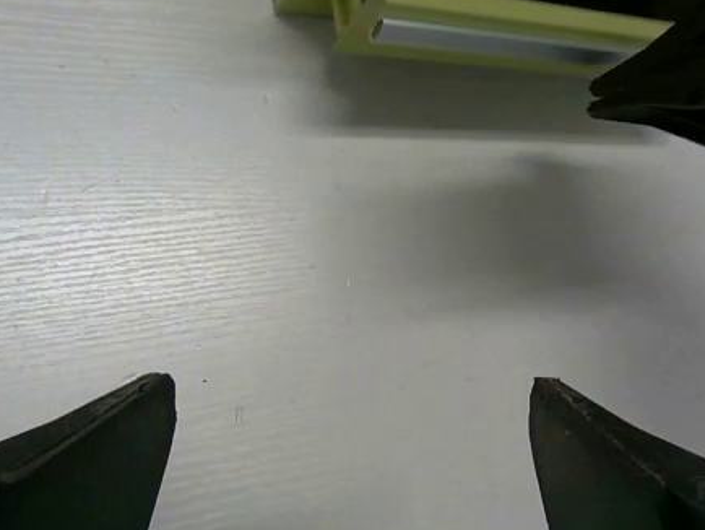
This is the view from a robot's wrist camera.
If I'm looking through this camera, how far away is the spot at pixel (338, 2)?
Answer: Approx. 30.5 centimeters.
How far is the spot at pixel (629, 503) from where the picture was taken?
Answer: Approx. 8.6 centimeters.
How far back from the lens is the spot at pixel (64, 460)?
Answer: Approx. 9.8 centimeters.
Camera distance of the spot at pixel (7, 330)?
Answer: Approx. 25.4 centimeters.
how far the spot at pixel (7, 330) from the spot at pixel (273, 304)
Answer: Approx. 11.0 centimeters.
